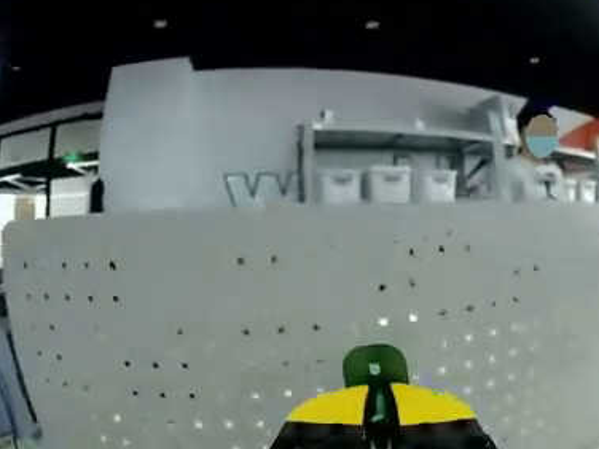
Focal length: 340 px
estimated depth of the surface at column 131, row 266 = 233 mm
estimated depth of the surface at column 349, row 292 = 243 mm
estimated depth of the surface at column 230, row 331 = 236 mm
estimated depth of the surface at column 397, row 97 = 2830 mm
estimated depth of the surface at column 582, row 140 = 2911 mm
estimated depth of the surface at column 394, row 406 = 88 mm
